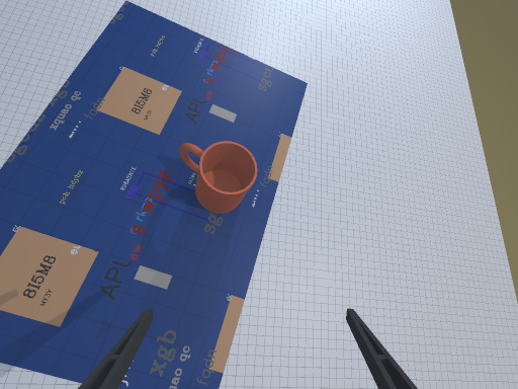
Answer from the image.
* **tool-frame planar gripper move to the mug at 223,173:** Left 4.5 cm / up 1.5 cm.
* **the mug at 223,173 forward separation from fingertips along the gripper's pointing direction:** 32.4 cm.
* **L/R of point 63,322 w.r.t. gripper:** Left.
* **point 339,166 from fingertips, gripper axes:** Right 15.8 cm / up 1.7 cm / forward 39.1 cm.
* **Gripper-view vertical move to point 63,322:** Down.
